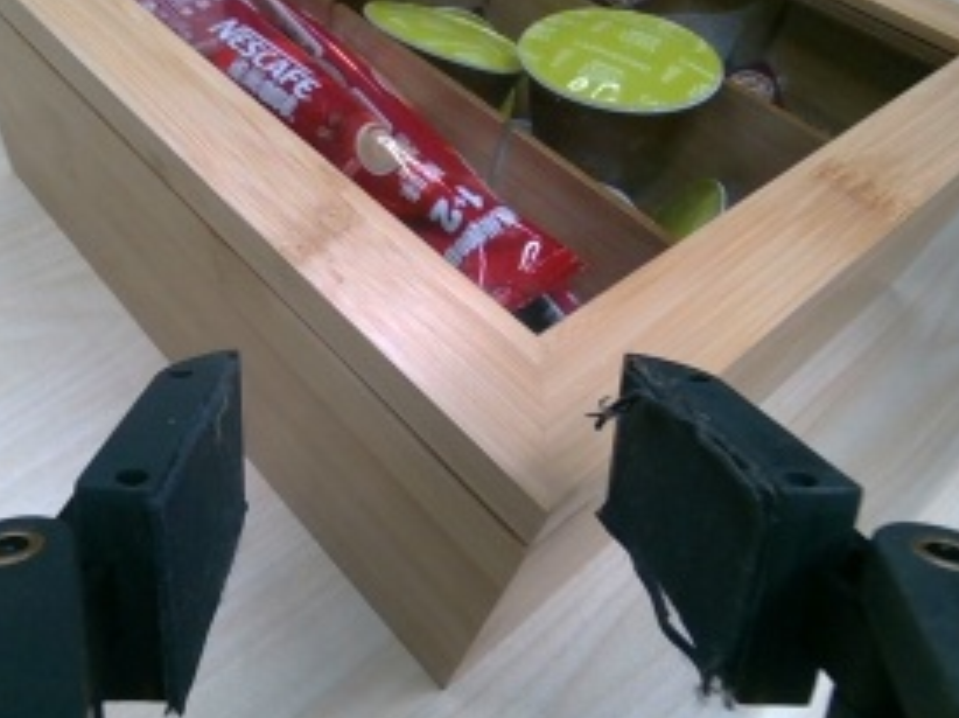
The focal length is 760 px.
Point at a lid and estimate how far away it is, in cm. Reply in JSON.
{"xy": [621, 61], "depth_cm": 19.7}
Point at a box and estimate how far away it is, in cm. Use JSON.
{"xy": [425, 446], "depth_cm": 12.7}
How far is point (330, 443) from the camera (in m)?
0.157
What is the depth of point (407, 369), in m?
0.122
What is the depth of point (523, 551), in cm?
11.8
